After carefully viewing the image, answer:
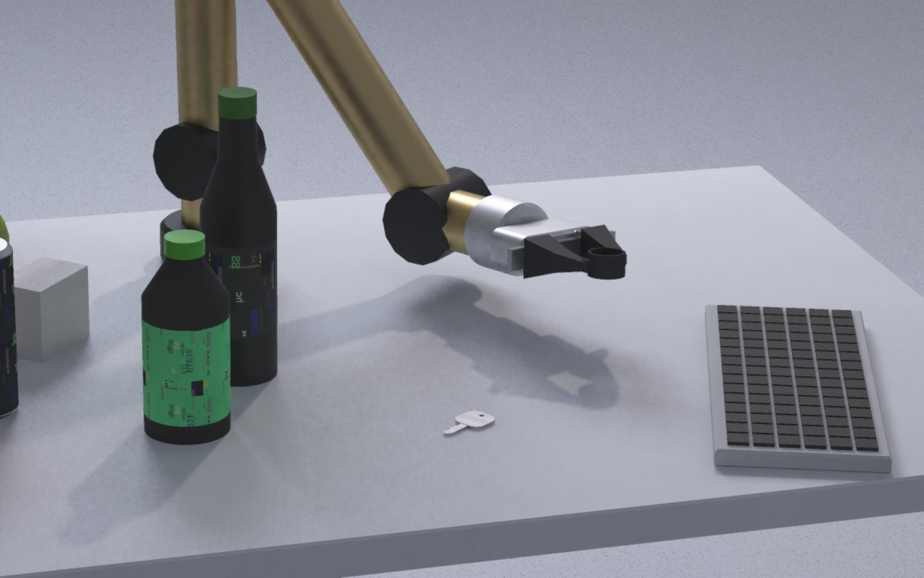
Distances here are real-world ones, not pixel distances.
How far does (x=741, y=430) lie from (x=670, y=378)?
0.147m

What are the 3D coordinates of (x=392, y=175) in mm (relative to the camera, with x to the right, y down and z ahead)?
(-59, -96, 2369)

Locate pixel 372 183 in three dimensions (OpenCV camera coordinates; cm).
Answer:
(-15.1, -18.0, 475.1)

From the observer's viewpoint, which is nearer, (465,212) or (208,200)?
(208,200)

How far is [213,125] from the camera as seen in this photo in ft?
7.843

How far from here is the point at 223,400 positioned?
6.851ft

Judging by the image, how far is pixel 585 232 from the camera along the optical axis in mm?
2277

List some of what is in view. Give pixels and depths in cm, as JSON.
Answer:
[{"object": "bottle", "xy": [243, 238], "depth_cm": 214.6}, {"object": "block", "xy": [50, 308], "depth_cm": 222.2}]

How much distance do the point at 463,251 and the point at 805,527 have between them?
128.9 cm

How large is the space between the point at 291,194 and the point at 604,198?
2095 mm

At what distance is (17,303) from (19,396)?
0.090 meters

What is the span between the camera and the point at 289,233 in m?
2.525

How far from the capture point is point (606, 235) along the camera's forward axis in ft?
7.482

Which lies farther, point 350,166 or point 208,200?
point 350,166

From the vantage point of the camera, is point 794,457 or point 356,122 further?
point 356,122

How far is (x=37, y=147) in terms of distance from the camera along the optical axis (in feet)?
16.054

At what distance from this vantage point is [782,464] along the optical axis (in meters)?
2.062

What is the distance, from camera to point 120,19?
5.687 metres
